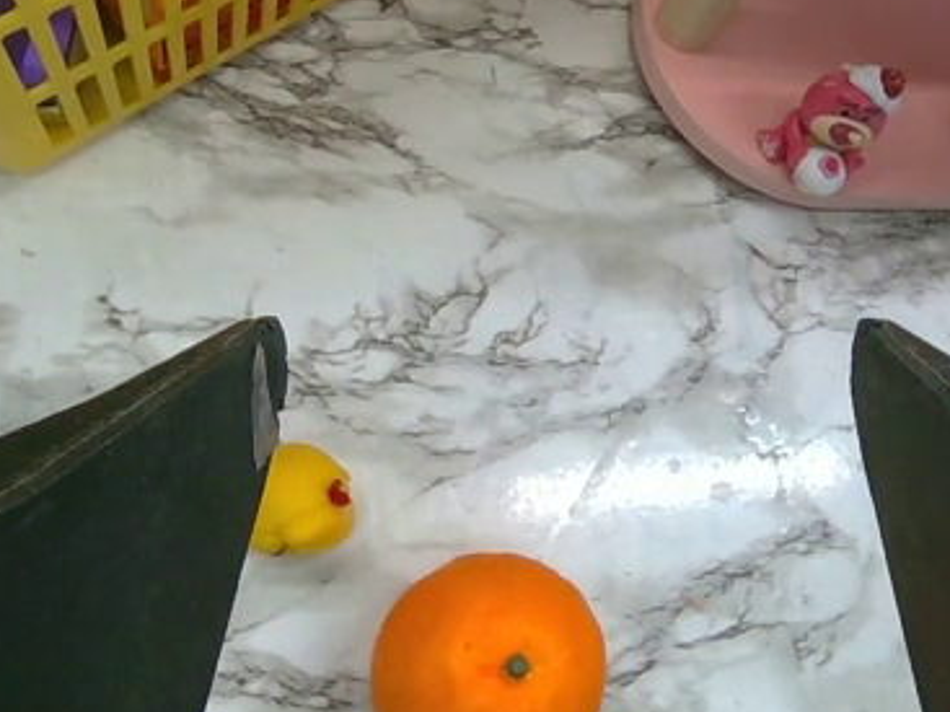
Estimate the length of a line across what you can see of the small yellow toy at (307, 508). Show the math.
Actual size ~ 3.2 cm
Endpoints: (297, 552), (322, 451)
Size in the image = sqrt((322 - 297)**2 + (552 - 451)**2) = 104 px
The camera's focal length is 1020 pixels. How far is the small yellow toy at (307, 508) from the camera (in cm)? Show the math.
Depth = focal length * actual size / size in the image = 1020 * 3.2 / 104 = 31.4 cm
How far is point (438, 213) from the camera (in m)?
0.44
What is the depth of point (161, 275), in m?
0.39
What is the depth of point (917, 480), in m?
0.12
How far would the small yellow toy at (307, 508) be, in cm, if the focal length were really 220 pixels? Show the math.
Depth = focal length * actual size / size in the image = 220 * 3.2 / 104 = 6.8 cm
